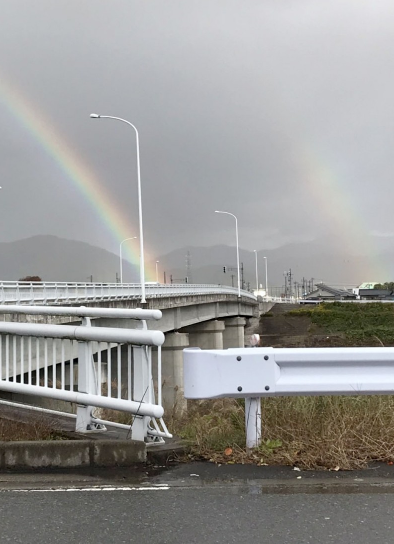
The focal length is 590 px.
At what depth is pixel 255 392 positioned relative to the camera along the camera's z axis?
537 cm

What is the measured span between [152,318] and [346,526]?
2674mm

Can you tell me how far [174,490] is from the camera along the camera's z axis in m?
4.69

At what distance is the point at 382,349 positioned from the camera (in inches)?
214

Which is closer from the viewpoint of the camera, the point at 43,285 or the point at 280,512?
the point at 280,512

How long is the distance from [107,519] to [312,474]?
1836 millimetres

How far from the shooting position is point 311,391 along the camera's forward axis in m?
5.39

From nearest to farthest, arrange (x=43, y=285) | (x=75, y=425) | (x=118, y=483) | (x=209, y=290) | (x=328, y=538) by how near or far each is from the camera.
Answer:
(x=328, y=538) < (x=118, y=483) < (x=75, y=425) < (x=43, y=285) < (x=209, y=290)

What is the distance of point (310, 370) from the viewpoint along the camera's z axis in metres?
5.47

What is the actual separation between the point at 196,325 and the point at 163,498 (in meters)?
61.2

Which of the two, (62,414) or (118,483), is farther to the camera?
(62,414)

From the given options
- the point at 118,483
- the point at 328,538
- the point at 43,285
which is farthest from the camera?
the point at 43,285

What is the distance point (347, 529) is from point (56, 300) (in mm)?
27384

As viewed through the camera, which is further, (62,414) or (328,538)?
(62,414)

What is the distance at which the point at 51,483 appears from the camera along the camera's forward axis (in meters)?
4.96

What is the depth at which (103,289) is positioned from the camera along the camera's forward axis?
38128 mm

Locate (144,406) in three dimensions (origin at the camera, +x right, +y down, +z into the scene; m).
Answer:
(-0.48, 1.23, 5.44)

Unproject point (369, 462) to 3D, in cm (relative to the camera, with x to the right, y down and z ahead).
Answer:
(154, 170, 529)

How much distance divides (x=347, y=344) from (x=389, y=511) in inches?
2106

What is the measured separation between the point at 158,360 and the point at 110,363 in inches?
26.4

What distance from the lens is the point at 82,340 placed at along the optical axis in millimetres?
6139

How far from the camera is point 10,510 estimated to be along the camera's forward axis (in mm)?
4322

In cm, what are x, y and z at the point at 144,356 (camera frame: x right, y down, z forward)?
(-50, 80, 563)
